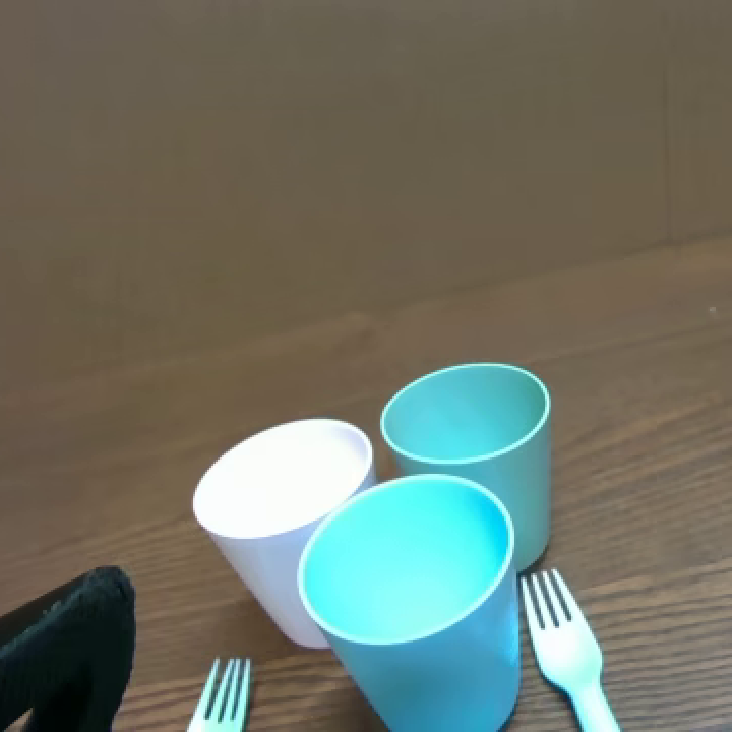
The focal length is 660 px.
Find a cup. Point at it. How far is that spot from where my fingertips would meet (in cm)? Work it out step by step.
Where the fingertips would meet: pixel (457, 602), depth ~ 9.5 cm
Cup: pixel (283, 478), depth ~ 30.4 cm
Ahead = object depth - fingertip depth = 30.4 - 9.5 = 20.9 cm
Right of the fingertips ~ -8.2 cm
Down from the fingertips ~ 1.7 cm
Distance = sqrt(ahead**2 + right**2 + down**2) = sqrt(20.9**2 + (-8.2)**2 + 1.7**2) = 22.5 cm
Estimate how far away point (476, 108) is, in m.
0.538
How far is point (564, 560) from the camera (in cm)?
31.6
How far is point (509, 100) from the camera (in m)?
0.538
